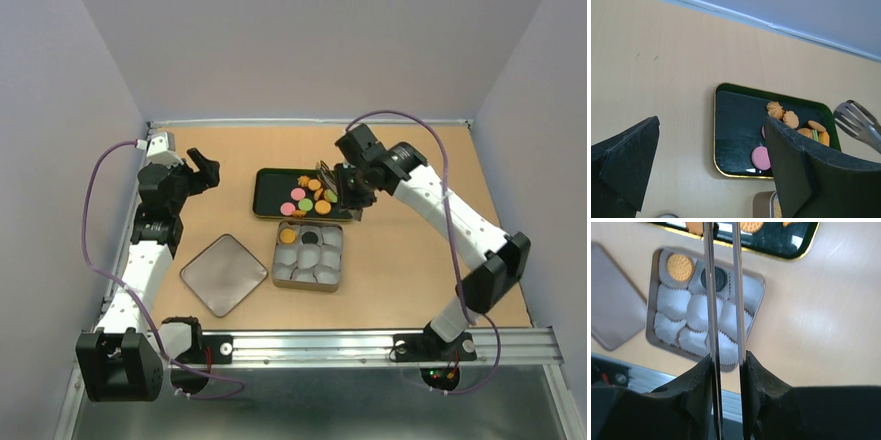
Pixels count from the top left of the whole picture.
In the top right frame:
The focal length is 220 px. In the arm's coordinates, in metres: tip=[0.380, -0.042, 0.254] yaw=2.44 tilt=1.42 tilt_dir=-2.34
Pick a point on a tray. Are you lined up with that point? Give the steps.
Tray: at (735, 127)
Where the gripper would land if it went straight down: (657, 176)
Error right in the picture ≈ 0.136 m
Error up in the picture ≈ 0.099 m
Picture right, in the arm's axes = (cos(yaw), sin(yaw)) = (cos(2.44), sin(2.44)) = (-0.764, 0.645)
Picture up, in the arm's axes = (-sin(yaw), cos(yaw)) = (-0.645, -0.764)
Move = error right * picture right + error up * picture up = 0.136 * (-0.764, 0.645) + 0.099 * (-0.645, -0.764) = (-0.168, 0.012) m
Goal = tip + move = (0.380, -0.042) + (-0.168, 0.012) = (0.212, -0.030) m
Distance to move = sqrt((-0.168)^2 + 0.012^2) = 0.168 m
Lined up (within 0.02 m)? 0.168 >= 0.02, so no
